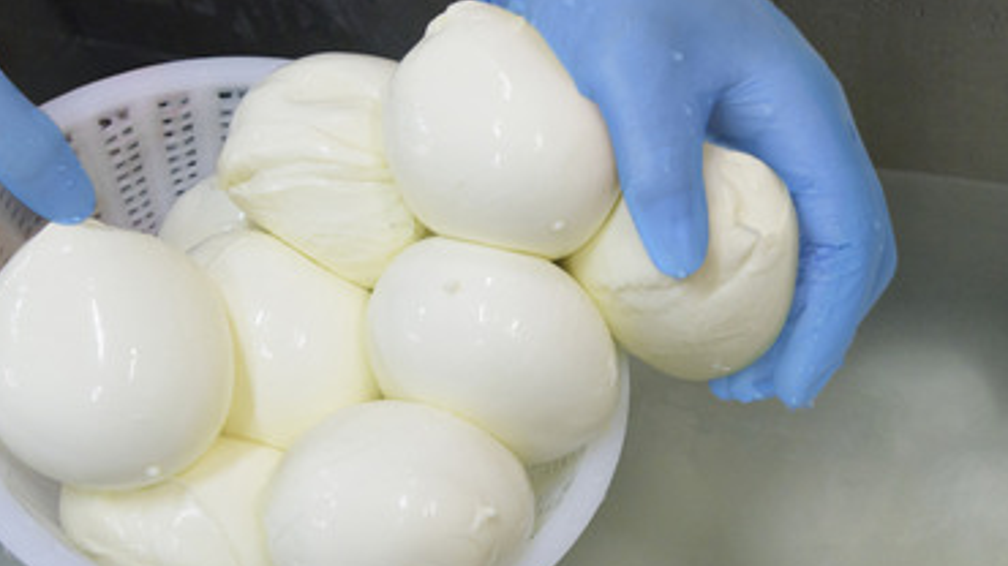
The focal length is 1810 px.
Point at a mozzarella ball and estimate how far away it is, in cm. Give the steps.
Pixel: (396, 510)
Opposite edges: (268, 531), (532, 488)
Span in the image = √((532 − 268)² + (531 − 488)²) = 267 px
Actual span ≈ 8.8 cm
Depth = focal length × actual span / span in the image = 1810 × 8.8 / 267 = 59.7 cm
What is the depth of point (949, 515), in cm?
81.6
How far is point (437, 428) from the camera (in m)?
0.606
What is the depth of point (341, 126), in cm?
65.2
